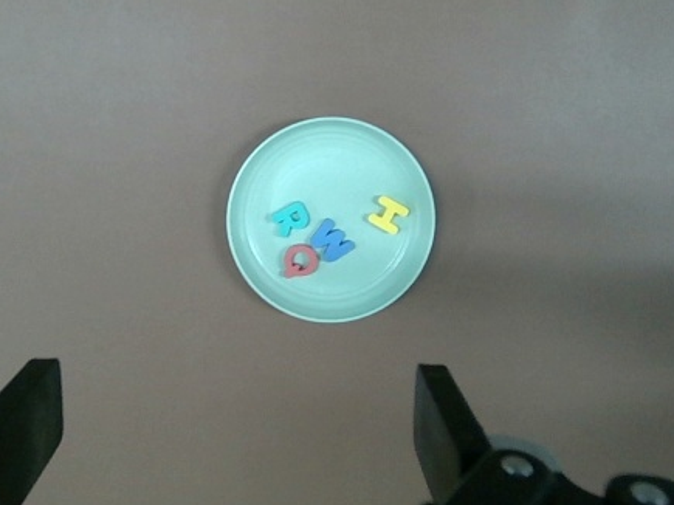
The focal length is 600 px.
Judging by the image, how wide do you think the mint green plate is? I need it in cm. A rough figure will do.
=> About 20 cm
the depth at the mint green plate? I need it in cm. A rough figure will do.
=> About 59 cm
